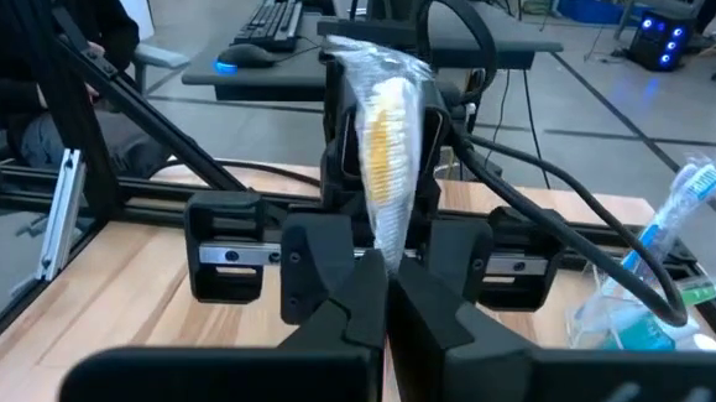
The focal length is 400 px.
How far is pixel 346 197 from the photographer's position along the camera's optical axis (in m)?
0.20

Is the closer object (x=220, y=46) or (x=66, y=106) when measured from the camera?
(x=66, y=106)

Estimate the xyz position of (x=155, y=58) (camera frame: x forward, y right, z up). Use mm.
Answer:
(1288, -667, 468)

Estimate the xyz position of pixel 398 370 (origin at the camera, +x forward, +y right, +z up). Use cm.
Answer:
(8.8, 0.9, -3.7)

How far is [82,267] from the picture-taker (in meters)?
0.46

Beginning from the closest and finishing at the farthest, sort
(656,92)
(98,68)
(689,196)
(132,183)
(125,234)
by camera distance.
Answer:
1. (689,196)
2. (98,68)
3. (125,234)
4. (132,183)
5. (656,92)

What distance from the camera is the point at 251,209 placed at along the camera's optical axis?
7.31 inches

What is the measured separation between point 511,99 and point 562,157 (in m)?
0.92

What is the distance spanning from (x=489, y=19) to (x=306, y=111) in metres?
1.95

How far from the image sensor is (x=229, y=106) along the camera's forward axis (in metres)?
2.85

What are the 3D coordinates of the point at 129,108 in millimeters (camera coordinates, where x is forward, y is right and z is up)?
(429, -251, 102)

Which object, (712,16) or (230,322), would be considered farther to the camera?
(712,16)

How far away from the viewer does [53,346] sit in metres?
0.37

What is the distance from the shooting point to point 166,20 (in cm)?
383.6

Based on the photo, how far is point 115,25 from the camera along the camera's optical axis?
1.22m

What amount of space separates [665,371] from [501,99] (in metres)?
3.52

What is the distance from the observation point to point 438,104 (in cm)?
17.7

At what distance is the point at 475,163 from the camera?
7.57 inches

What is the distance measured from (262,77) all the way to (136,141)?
357mm

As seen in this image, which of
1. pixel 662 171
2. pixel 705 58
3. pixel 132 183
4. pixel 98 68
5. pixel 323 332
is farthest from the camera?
pixel 705 58

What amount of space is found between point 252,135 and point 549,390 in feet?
8.54

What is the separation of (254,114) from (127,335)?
99.45 inches

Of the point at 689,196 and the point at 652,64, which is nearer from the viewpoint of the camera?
the point at 689,196
